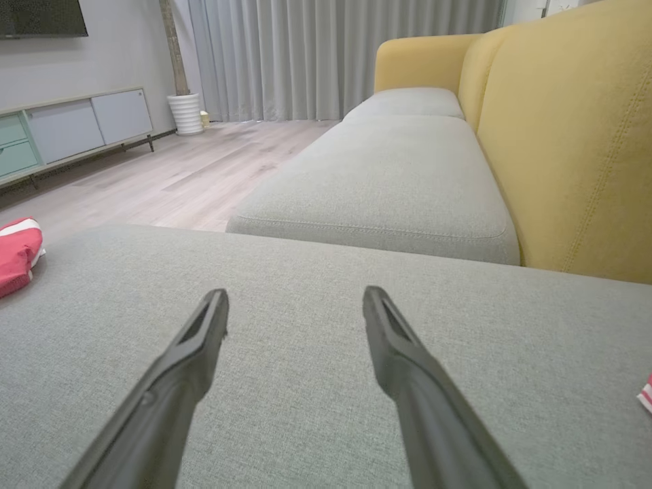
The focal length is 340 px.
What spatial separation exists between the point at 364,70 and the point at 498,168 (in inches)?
120.15

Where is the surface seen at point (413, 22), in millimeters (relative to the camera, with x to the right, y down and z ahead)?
(792, -2036, 3284)

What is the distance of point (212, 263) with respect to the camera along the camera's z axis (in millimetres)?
428

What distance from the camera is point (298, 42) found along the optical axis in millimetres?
3567

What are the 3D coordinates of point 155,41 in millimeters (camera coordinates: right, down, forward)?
(-1659, -1982, 3197)

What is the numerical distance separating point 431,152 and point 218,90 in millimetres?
3790

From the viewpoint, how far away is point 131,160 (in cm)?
259.1

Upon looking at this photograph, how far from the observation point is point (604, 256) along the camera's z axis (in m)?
0.488

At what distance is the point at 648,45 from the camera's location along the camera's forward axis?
1.352 feet

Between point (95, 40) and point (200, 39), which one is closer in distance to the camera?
point (95, 40)

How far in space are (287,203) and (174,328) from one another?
42.0cm

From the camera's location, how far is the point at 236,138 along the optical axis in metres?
3.120

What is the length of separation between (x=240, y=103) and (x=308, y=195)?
376.3 centimetres

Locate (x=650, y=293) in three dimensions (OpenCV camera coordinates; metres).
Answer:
(0.350, 0.054, 0.379)

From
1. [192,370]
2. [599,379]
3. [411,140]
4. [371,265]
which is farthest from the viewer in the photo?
[411,140]

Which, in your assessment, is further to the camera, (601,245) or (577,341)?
(601,245)

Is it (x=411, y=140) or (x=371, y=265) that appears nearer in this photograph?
(x=371, y=265)

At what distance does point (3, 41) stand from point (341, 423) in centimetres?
306.1

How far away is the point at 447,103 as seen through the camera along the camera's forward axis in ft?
6.207

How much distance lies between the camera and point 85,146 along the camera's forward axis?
2210 millimetres

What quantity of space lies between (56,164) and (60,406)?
2.433 meters

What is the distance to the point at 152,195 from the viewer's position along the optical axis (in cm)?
184.0

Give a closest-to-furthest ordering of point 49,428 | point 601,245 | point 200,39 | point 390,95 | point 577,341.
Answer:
point 49,428, point 577,341, point 601,245, point 390,95, point 200,39
